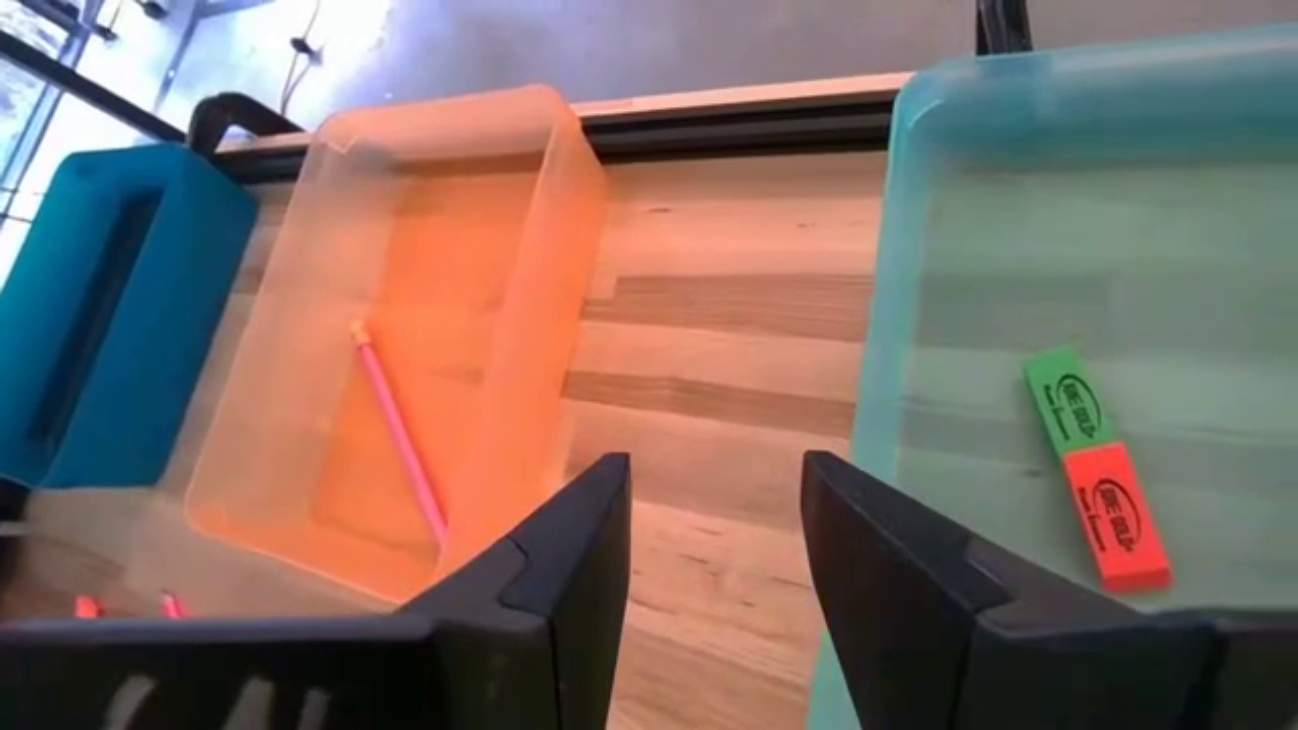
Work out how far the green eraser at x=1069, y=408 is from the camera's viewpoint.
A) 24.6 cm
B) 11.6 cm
A

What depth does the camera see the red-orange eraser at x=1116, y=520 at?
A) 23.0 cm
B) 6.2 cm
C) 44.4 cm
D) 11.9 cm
A

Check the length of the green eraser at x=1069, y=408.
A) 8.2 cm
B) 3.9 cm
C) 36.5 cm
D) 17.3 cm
B

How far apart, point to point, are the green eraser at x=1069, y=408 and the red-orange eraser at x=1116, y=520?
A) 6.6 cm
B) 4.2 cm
B

